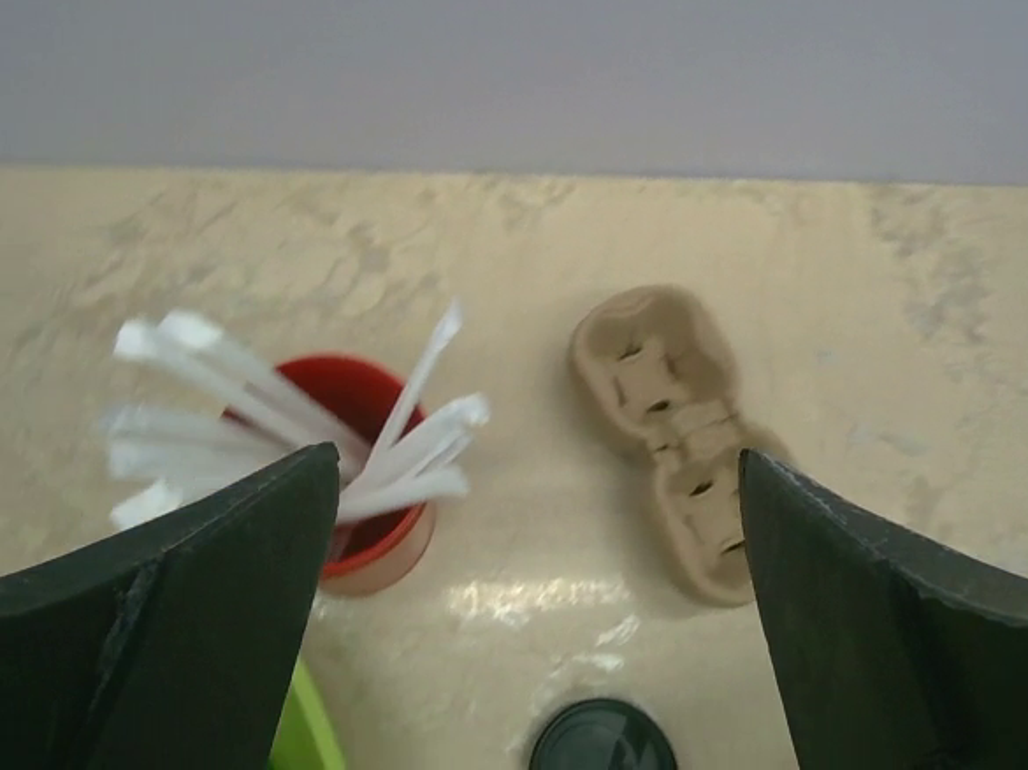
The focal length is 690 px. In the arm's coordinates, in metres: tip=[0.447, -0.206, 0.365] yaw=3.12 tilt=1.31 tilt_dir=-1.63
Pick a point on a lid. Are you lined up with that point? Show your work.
Lid: at (594, 733)
Going straight down, the gripper lands at: (470, 620)
Error right in the image ≈ 0.080 m
Error up in the image ≈ -0.066 m
Image right, in the arm's axes = (cos(yaw), sin(yaw)) = (cos(3.12), sin(3.12)) = (-1.000, 0.022)
Image up, in the arm's axes = (-sin(yaw), cos(yaw)) = (-0.022, -1.000)
Move = error right × image right + error up × image up = 0.080 × (-1.000, 0.022) + (-0.066) × (-0.022, -1.000) = (-0.079, 0.068) m
Goal = tip + move = (0.447, -0.206) + (-0.079, 0.068) = (0.368, -0.138) m
Length of the move = √((-0.079)² + 0.068²) = 0.104 m
Lined up (within 0.02 m)? 0.104 ≥ 0.02, so no
